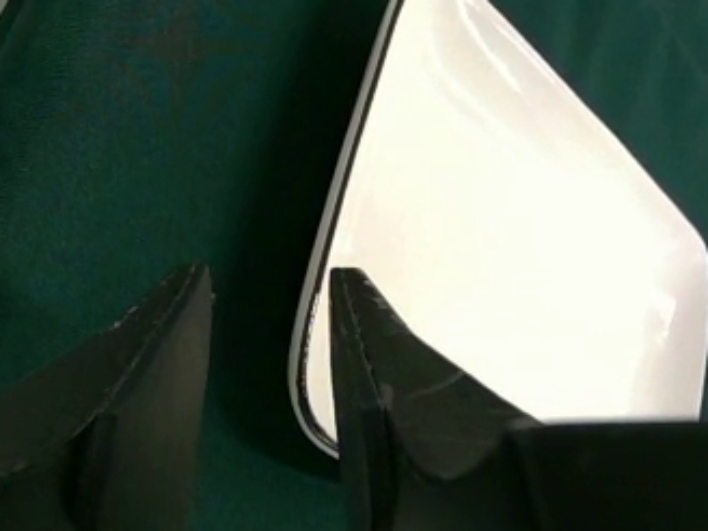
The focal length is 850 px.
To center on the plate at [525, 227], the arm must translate right.
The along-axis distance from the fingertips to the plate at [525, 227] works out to 108 mm.
